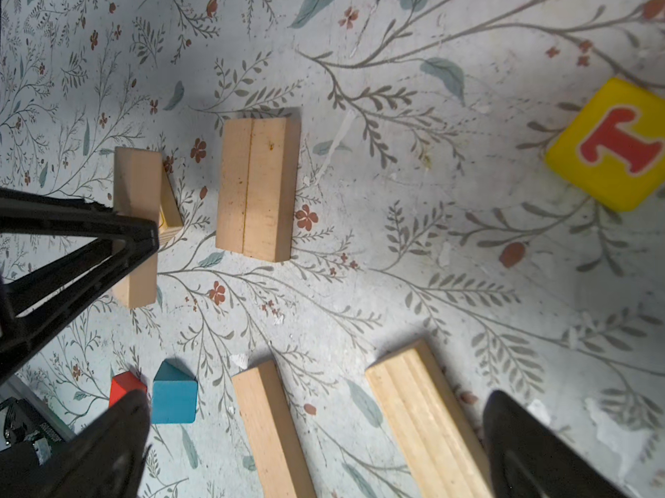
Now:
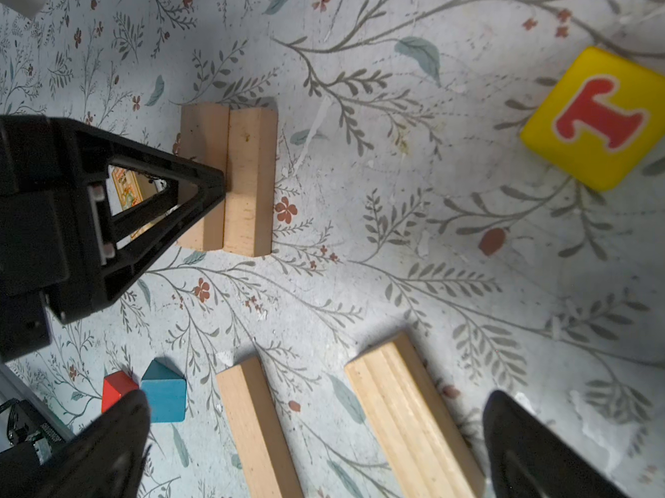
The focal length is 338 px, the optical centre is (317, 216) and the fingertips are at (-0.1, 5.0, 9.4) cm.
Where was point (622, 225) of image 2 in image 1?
[637, 243]
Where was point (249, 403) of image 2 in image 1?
[265, 405]
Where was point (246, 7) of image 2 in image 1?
[271, 20]
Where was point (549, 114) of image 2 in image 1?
[574, 138]
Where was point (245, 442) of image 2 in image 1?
[260, 443]
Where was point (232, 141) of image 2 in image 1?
[255, 149]
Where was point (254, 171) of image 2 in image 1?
[277, 179]
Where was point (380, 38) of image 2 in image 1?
[405, 57]
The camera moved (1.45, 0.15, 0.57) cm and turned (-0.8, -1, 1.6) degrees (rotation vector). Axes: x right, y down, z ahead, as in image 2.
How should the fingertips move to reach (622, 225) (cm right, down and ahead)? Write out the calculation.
In image 1: (637, 243)
Lens distortion: small
Corrected for the turn = (637, 243) rotated by (0.8, 1, -1.6) degrees = (649, 230)
Parallax in x = 649 - 622 = 27 px
Pixels from centre = 649 - 317 = 332 px
Depth = (focal length * move right - pixels from centre * move ahead) / parallax = (338 * 1.45 - 332 * 0.57) / 27 = (490.1 - 189.24) / 27 = 300.86 / 27 = 11.1 cm
Right of the camera = (x - centre x) * depth / focal length = (622 - 317) * 11.1 / 338 = 10.0 cm
Down from the camera = (y - centre y) * depth / focal length = (225 - 216) * 11.1 / 338 = 0.3 cm
Offset = (right, down, depth) - fingertips = (10.0, 0.3, 11.1) - (-0.1, 5.0, 9.4) = (10.1, -4.7, 1.7) cm
Would the fingertips close on that exact spot? no
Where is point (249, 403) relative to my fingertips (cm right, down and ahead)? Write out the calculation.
In image 1: (265, 405)
Lens distortion: small
Corrected for the turn = (265, 405) rotated by (0.8, 1, -1.6) degrees = (277, 400)
Parallax in x = 277 - 249 = 28 px
Pixels from centre = 277 - 317 = -40 px
Depth = (focal length * move right - pixels from centre * move ahead) / parallax = (338 * 1.45 - (-40) * 0.57) / 28 = (490.1 - (-22.8)) / 28 = 512.9 / 28 = 18.3 cm
Right of the camera ≈ -3.7 cm
Down from the camera ≈ 9.5 cm
Offset = (right, down, depth) - fingertips = (-3.7, 9.5, 18.3) - (-0.1, 5.0, 9.4) = (-3.6, 4.5, 8.9) cm
Would the fingertips close on that exact spot? no
